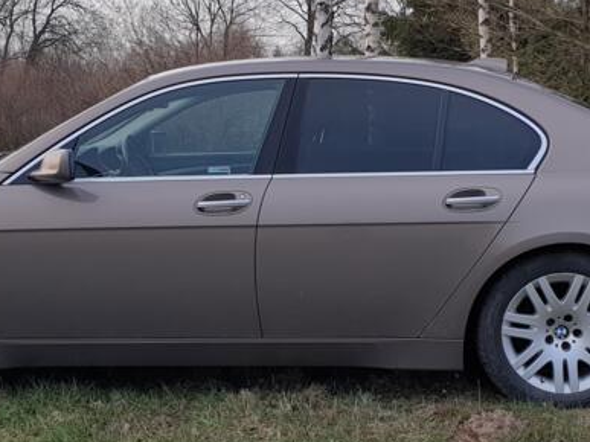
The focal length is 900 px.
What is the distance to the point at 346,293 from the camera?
3.73m

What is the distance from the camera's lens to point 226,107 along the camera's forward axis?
402 centimetres

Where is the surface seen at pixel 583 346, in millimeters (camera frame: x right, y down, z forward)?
(1212, 529, 3762)

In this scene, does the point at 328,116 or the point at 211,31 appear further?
the point at 211,31

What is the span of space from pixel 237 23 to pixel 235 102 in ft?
88.1

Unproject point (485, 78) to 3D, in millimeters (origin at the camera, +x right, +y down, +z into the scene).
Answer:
(838, -627, 3958)

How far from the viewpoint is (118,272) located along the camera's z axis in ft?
12.3

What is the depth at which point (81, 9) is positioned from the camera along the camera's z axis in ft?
125

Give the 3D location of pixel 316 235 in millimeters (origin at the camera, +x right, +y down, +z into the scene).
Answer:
(88, 60, 3688)

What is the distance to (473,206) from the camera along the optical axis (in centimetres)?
368

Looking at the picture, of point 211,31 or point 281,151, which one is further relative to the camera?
point 211,31

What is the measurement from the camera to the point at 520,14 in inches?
501

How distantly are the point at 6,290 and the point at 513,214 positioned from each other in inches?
84.3

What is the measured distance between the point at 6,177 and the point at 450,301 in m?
1.96

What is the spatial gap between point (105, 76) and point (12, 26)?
669 inches

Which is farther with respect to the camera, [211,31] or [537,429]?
[211,31]

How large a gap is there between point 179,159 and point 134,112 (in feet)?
0.94

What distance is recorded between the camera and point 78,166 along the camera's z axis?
389 cm

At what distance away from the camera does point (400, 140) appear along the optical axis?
381 cm

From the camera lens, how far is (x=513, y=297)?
12.2ft

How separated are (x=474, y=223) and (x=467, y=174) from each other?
8.5 inches
